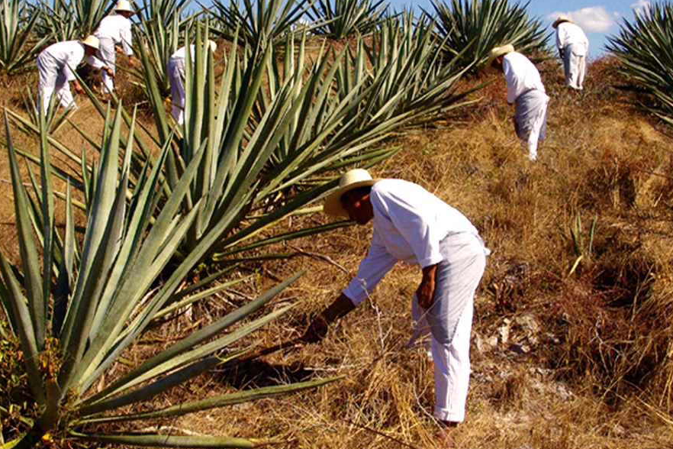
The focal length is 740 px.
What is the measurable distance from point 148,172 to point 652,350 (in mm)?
3392

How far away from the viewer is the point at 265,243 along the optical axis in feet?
15.0

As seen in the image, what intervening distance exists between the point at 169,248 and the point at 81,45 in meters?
7.00

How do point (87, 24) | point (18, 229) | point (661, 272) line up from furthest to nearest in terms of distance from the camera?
point (87, 24) → point (661, 272) → point (18, 229)

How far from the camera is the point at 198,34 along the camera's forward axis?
4.00 m

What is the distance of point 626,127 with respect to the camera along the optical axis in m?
8.90

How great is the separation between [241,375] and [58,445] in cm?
163

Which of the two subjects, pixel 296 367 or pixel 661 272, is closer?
pixel 296 367

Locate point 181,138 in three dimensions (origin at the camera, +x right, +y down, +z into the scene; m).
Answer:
(-1.00, -0.55, 4.79)

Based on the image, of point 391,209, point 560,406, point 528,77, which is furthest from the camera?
point 528,77

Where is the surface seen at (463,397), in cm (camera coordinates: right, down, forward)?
(64, 87, 371)

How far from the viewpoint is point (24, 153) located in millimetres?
4239

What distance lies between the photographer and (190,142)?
4.28m

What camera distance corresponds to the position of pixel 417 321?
384cm

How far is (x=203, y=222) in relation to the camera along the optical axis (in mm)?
4129

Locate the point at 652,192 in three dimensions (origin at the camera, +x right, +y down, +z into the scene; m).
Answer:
(2.78, -0.29, 6.53)

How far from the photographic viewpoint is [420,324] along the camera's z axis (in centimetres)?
411

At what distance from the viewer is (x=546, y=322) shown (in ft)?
16.8

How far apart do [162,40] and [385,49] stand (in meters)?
2.49

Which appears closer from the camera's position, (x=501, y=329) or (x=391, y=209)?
(x=391, y=209)

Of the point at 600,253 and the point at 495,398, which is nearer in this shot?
the point at 495,398

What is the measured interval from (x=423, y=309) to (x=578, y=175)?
12.8 ft

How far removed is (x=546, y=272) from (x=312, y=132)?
6.73 feet
